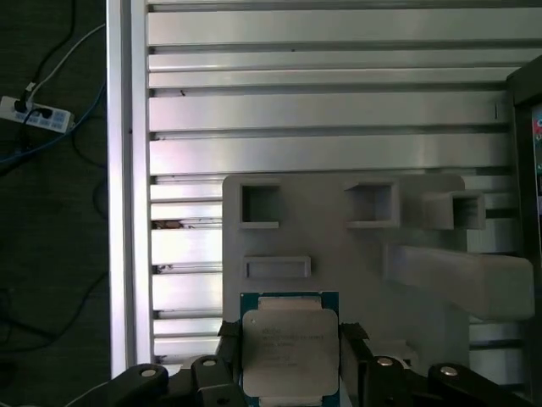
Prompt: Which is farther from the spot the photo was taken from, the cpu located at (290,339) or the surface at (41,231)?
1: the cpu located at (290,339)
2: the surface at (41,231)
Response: 2

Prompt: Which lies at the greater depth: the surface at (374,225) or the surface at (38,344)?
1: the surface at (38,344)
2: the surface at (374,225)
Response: 1

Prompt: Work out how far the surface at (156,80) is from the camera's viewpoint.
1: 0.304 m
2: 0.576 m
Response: 1

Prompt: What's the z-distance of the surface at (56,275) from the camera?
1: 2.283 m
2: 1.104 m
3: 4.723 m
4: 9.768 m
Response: 2

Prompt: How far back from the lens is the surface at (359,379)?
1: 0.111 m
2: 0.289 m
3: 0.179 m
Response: 1

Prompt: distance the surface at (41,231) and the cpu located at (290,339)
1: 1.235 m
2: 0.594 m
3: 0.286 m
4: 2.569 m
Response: 1

